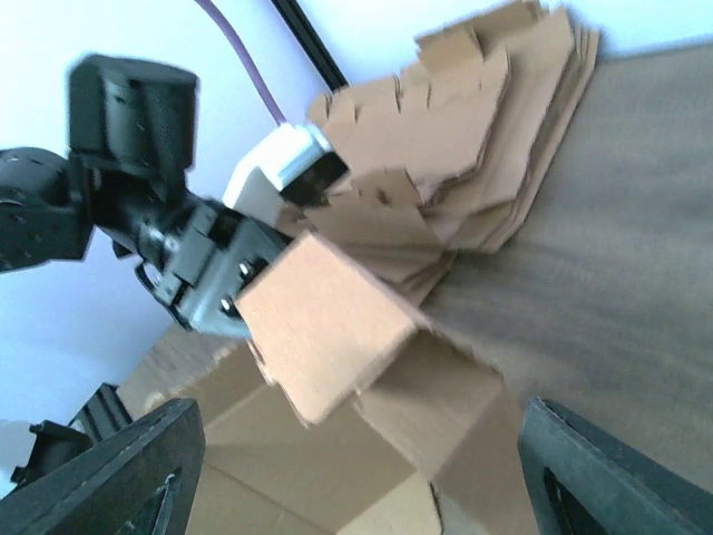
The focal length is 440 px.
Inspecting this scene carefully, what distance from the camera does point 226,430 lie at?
23.9 centimetres

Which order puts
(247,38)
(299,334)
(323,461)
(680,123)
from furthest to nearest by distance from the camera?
(247,38) > (680,123) > (323,461) > (299,334)

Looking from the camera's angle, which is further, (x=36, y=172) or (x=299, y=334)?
(x=36, y=172)

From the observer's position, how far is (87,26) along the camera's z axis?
2.078 feet

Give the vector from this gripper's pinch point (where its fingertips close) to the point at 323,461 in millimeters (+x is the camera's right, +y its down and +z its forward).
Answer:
(-22, 97, 197)

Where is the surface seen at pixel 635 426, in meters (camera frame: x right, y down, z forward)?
(0.189, 0.107, 0.289)

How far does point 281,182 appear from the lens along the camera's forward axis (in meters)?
0.25

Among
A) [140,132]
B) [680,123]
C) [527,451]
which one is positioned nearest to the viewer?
[527,451]

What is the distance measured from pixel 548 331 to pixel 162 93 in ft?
1.10

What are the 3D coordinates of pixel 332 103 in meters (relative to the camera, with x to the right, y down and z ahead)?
(-0.043, -0.322, 0.850)

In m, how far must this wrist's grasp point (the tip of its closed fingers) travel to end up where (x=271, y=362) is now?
0.07

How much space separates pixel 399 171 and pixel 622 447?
16.85 inches

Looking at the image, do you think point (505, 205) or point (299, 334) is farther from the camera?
point (505, 205)

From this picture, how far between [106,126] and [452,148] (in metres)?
0.41

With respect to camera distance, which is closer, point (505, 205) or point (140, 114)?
point (140, 114)

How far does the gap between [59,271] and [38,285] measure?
0.04 metres

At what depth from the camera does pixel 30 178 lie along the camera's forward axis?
0.845 feet

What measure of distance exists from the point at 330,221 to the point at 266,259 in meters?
0.31

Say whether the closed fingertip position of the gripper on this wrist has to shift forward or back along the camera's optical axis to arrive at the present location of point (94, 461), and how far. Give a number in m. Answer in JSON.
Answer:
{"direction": "back", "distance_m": 0.030}

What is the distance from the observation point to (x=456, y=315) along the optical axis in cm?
42.5

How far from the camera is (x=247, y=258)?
0.23 meters

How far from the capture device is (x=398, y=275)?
1.454 feet

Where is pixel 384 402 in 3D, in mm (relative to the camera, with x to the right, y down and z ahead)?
(13, 55, 178)

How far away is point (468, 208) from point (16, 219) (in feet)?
1.32

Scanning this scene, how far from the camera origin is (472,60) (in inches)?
24.84

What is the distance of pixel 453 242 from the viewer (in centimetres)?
45.4

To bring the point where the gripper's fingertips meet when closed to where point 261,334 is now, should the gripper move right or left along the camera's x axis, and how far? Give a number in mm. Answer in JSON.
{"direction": "left", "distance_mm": 39}
